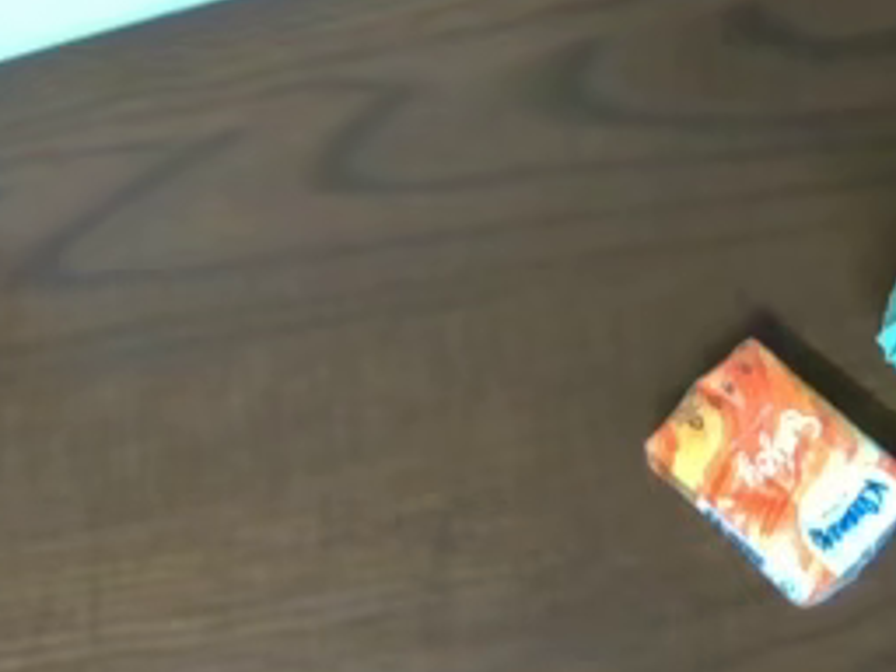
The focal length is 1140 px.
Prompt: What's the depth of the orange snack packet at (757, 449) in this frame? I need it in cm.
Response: That's 36.3 cm.

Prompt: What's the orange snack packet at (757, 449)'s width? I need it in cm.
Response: Around 5.1 cm, I'd say.

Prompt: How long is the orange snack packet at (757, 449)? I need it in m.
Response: It's about 0.075 m long.

